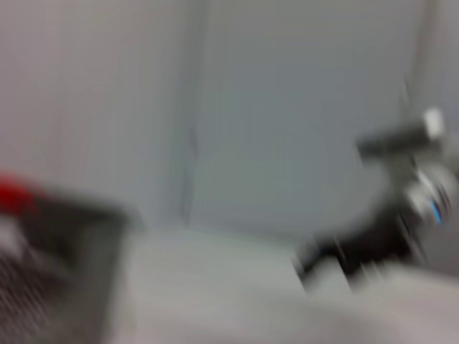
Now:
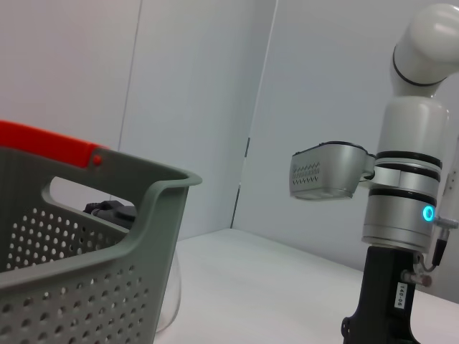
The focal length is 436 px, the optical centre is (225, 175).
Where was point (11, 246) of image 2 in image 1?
out of view
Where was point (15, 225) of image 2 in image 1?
out of view
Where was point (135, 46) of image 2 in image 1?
[52, 37]
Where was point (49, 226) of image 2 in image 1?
out of view
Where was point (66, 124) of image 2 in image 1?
out of view
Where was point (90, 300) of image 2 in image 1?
out of view
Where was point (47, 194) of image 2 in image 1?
out of view
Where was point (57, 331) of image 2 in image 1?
out of view
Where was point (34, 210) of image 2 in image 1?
out of view
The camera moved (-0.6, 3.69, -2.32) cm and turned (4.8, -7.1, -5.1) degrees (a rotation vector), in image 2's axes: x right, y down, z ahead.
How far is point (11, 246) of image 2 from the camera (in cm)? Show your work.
In image 1: out of view, so can't triangulate
Depth ≈ 41.8 cm
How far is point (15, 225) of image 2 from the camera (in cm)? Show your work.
In image 1: out of view, so can't triangulate
Depth ≈ 41.4 cm
